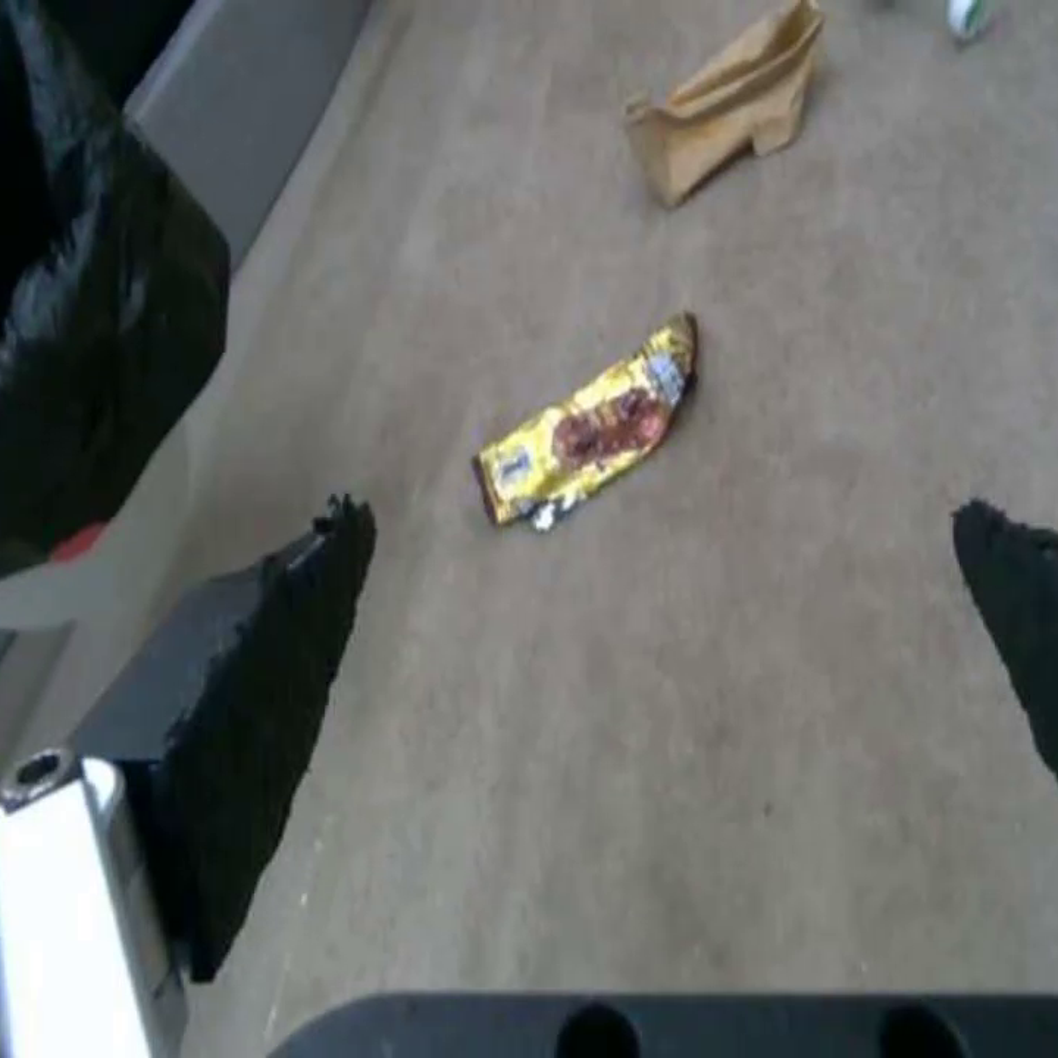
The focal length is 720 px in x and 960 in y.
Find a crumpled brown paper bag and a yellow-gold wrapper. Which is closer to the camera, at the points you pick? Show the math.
Crumpled brown paper bag: at (732, 103), depth: about 65.0 cm
Yellow-gold wrapper: at (587, 425), depth: about 58.3 cm
Compare the depths: 58.3 < 65.0
Closer: yellow-gold wrapper
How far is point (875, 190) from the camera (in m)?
0.583
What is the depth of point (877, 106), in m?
0.621
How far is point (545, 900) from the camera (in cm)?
44.4
